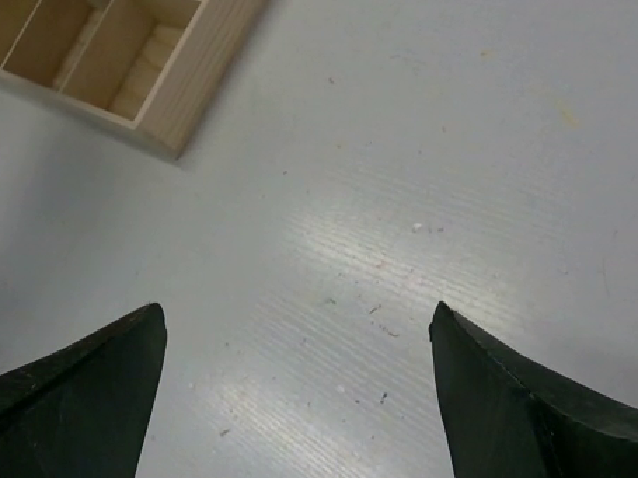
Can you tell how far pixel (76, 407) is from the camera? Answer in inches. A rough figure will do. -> about 4 inches
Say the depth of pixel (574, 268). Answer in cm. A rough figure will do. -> about 29 centimetres
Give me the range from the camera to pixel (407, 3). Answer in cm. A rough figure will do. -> about 39 centimetres
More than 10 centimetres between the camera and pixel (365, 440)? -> yep
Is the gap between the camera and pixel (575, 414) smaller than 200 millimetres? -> yep
